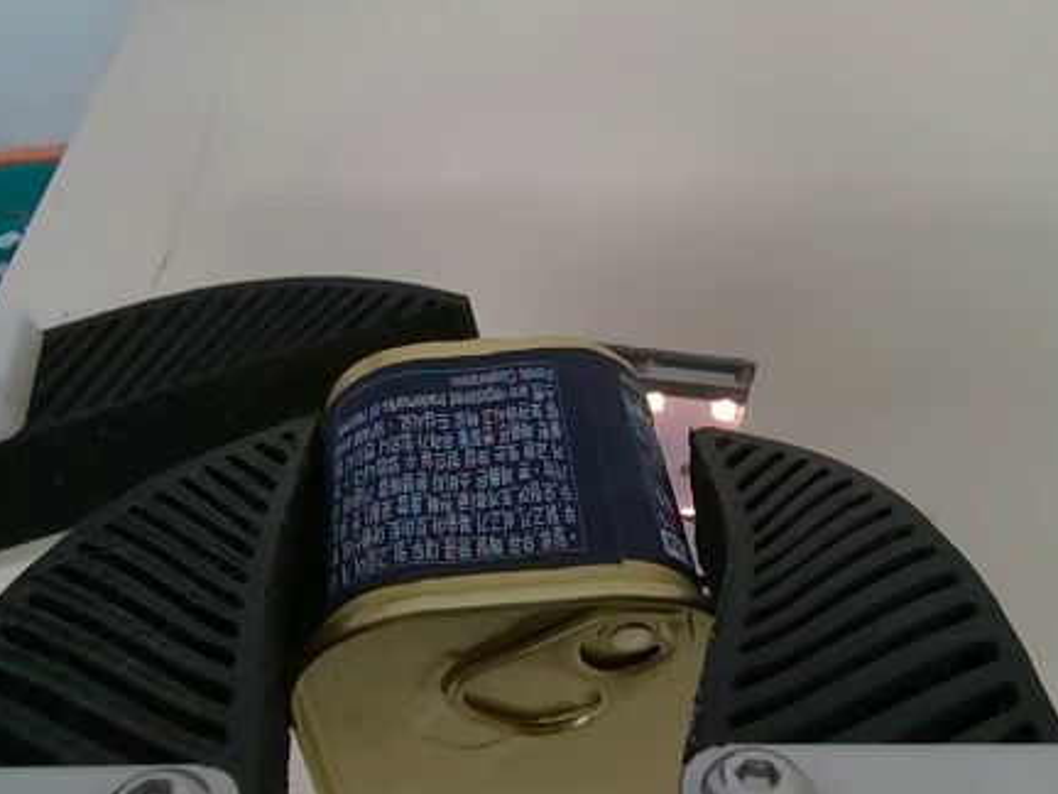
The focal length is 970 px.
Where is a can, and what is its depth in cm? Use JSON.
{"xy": [498, 684], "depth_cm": 10.6}
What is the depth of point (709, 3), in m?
0.34
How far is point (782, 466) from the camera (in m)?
0.11
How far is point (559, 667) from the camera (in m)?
0.11
